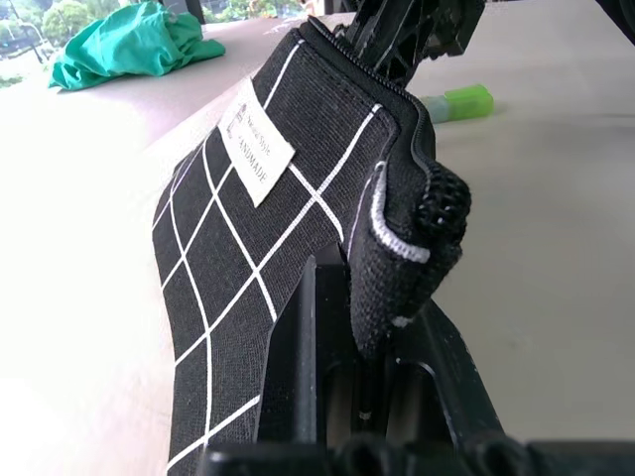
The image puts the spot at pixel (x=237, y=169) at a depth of 16.2cm.
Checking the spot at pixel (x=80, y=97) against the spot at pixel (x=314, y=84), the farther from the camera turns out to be the spot at pixel (x=80, y=97).
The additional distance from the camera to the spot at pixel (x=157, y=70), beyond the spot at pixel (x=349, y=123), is 34.5cm.
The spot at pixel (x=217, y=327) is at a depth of 14.2cm.
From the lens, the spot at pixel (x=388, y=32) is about 13.9cm away.
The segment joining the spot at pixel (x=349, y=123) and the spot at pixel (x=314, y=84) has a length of 2.6cm.
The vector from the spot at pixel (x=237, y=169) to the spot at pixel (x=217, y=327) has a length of 6.5cm.
